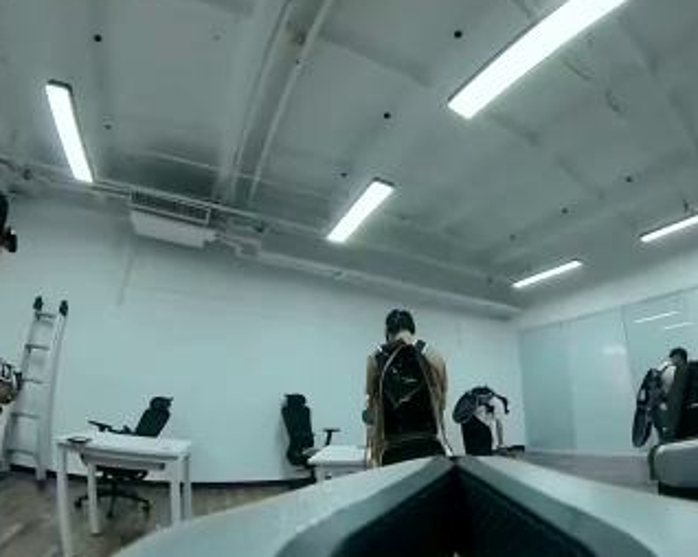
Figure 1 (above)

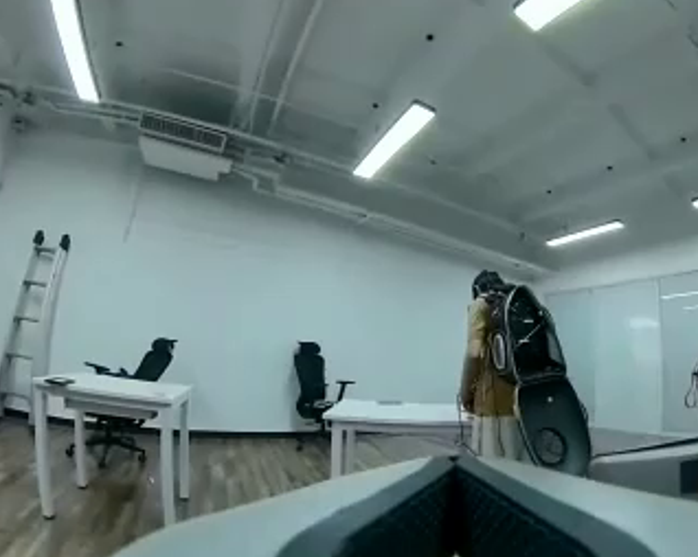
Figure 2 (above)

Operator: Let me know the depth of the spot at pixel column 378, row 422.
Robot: 157 cm.
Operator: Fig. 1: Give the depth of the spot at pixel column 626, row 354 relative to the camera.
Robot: 363 cm.
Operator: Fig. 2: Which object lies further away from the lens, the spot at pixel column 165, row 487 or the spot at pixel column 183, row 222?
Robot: The spot at pixel column 183, row 222.
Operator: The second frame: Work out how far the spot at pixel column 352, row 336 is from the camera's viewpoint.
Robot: 414 cm.
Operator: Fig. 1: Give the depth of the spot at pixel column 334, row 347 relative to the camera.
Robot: 451 cm.
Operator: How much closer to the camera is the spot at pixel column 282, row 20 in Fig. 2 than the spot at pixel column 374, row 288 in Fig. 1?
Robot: 280 cm.
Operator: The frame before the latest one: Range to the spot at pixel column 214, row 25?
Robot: 213 cm.
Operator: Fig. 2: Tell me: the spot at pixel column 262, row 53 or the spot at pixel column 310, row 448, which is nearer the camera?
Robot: The spot at pixel column 262, row 53.
